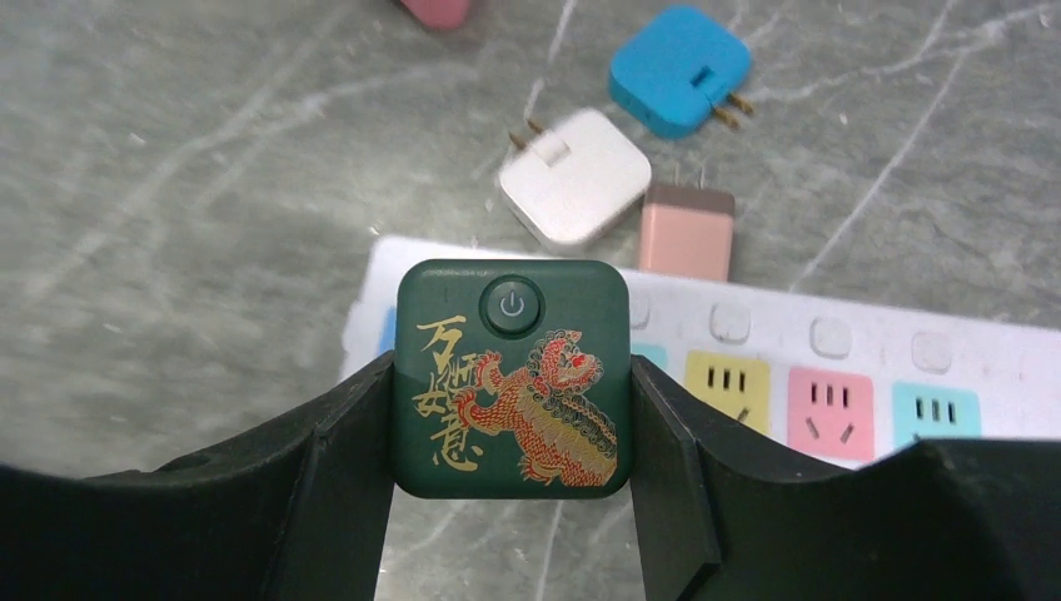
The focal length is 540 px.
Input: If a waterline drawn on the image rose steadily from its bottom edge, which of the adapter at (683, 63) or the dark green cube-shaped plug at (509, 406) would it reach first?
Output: The dark green cube-shaped plug.
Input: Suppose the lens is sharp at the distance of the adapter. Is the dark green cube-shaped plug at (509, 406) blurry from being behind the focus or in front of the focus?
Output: In front of the focus.
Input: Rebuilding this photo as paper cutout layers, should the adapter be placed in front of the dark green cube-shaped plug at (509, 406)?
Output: No.
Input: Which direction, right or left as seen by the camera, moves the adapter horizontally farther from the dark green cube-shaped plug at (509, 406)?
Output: Right.
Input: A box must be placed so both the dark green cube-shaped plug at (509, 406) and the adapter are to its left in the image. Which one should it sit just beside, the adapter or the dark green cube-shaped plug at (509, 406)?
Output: The adapter.
